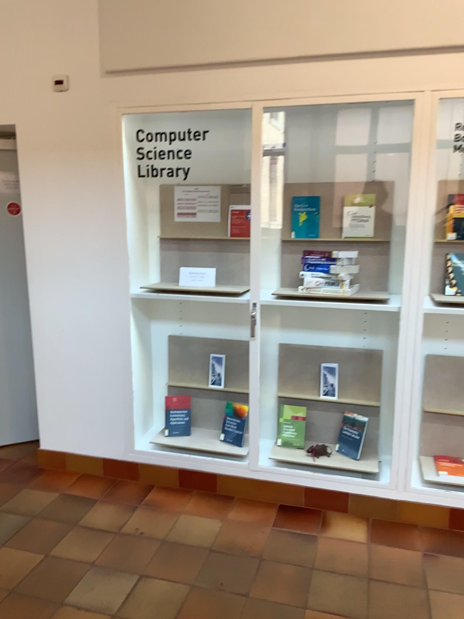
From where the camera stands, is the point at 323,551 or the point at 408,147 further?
the point at 408,147

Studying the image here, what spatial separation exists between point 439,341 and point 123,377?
181 cm

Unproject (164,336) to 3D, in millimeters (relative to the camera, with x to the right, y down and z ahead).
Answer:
(-429, 215, 3309)

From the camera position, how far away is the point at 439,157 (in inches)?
106

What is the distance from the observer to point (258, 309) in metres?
3.12

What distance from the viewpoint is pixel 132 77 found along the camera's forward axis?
2.69m

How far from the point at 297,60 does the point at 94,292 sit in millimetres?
1651

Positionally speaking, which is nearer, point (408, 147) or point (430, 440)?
point (408, 147)

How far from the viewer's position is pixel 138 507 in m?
2.82

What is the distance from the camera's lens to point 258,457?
10.0 feet

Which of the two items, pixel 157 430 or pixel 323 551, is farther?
pixel 157 430

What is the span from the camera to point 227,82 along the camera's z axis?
2.57 meters

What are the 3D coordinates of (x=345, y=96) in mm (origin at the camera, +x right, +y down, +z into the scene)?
(539, -969, 2424)

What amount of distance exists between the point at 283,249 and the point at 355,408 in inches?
40.8

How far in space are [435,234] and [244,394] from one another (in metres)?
1.45

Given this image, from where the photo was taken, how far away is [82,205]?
9.57 feet

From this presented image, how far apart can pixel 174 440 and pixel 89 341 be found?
79cm

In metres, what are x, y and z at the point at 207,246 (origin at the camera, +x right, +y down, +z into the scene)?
(-0.14, -0.34, 3.13)

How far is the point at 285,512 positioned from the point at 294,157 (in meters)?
1.97

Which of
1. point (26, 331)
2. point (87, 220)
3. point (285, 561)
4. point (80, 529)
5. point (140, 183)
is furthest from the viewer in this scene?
point (26, 331)

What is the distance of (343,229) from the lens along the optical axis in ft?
9.40

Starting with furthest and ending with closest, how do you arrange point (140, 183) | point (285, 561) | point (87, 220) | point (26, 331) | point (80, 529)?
point (26, 331), point (140, 183), point (87, 220), point (80, 529), point (285, 561)

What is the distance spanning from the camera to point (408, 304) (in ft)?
8.36
